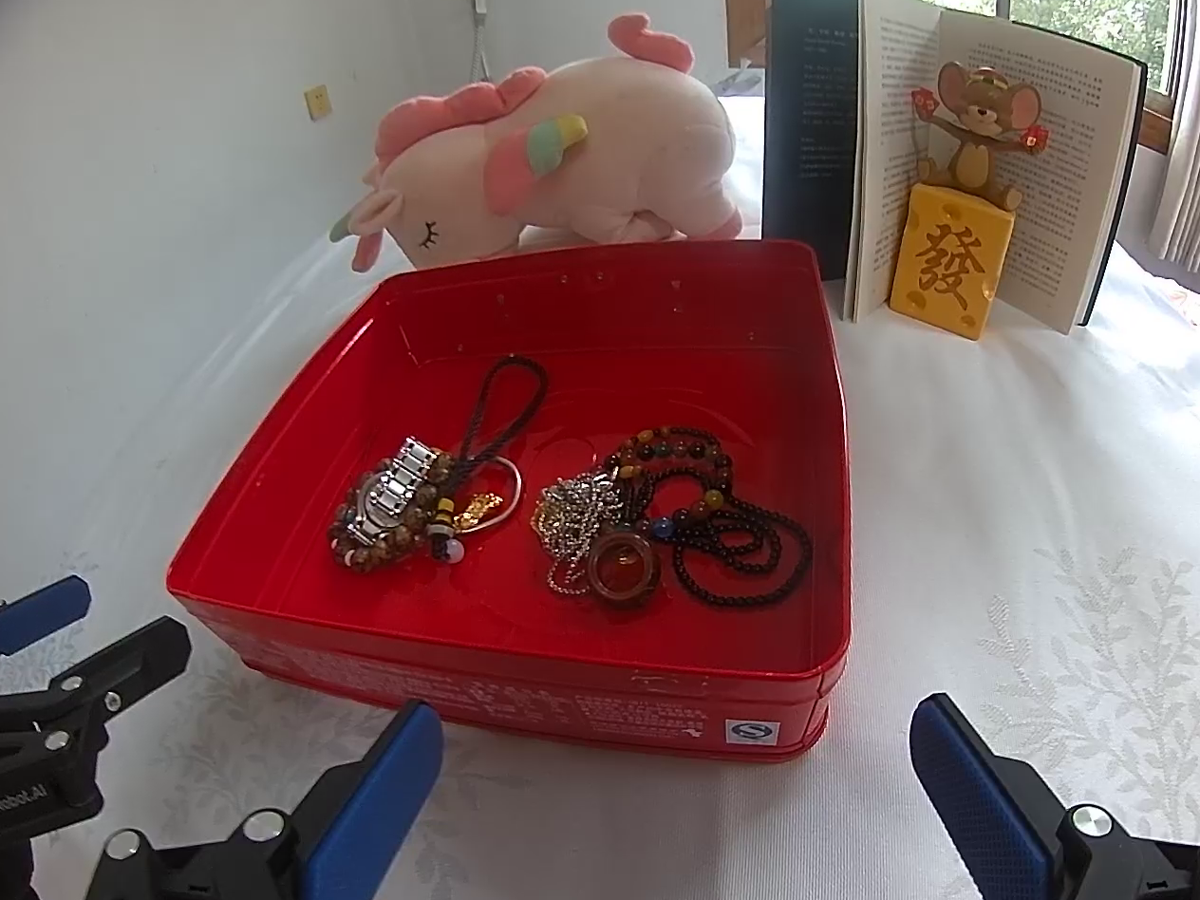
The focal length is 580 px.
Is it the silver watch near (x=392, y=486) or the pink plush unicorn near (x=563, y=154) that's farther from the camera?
The pink plush unicorn.
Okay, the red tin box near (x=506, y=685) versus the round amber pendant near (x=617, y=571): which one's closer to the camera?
The red tin box.
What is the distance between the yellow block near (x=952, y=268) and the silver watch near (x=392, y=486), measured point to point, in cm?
33.5 cm.
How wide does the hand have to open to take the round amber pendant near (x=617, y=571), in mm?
29 mm.
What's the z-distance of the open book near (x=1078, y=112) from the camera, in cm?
21.2 cm.
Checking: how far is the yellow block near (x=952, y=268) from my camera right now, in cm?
30.0 cm.
